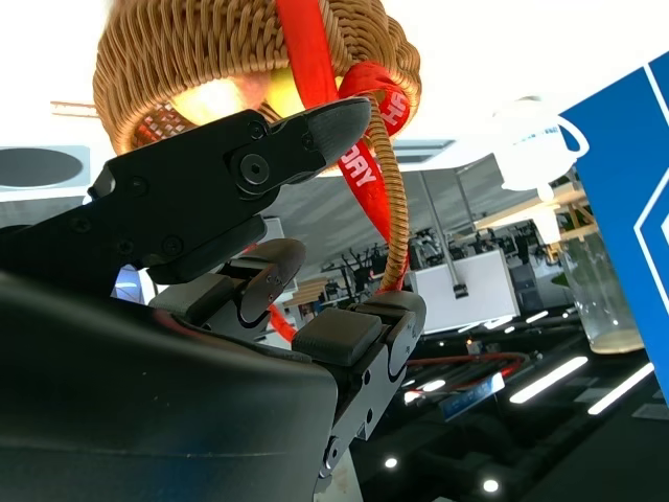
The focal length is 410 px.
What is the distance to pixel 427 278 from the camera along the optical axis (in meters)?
1.707

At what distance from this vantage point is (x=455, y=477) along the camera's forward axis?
11.359 ft

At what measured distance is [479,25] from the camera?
1.080 ft

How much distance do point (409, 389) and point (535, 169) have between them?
488.3 centimetres

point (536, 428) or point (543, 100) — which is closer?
point (543, 100)

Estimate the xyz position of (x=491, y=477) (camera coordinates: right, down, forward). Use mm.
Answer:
(1257, 1822, 3322)

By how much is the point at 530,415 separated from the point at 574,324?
188.5 centimetres

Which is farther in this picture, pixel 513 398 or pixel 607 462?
pixel 513 398

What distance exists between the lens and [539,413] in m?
3.956

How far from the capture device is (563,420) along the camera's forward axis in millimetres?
3728

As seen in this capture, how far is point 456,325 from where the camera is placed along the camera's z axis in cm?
158.3

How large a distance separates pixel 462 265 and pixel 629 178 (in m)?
0.732

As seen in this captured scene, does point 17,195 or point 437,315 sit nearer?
point 17,195

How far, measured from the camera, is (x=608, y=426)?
11.361 ft

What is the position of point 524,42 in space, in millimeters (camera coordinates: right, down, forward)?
(173, -196, 378)

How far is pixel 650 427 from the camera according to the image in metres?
3.296

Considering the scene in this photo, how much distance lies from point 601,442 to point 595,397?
2.325 ft
